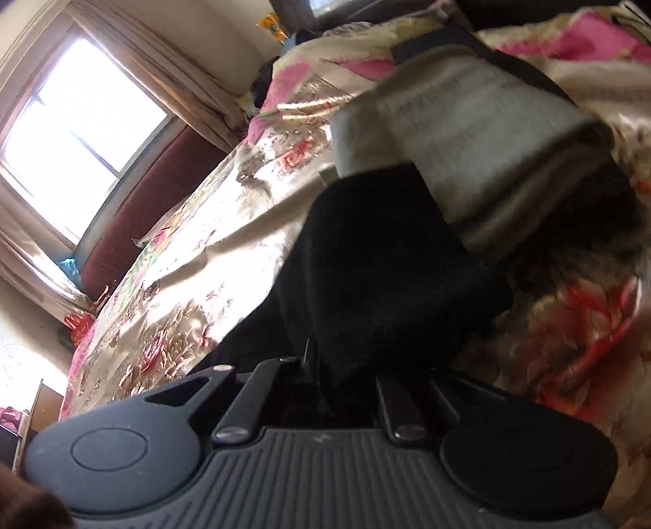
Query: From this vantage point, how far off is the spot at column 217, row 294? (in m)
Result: ~0.420m
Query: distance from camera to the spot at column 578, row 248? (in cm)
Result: ~12.9cm
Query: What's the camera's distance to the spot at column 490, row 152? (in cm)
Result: ~14.3cm
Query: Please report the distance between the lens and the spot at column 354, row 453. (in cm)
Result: ~5.0cm
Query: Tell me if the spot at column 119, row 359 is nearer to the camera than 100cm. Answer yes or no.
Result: yes
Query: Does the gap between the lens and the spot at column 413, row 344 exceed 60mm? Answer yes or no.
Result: yes
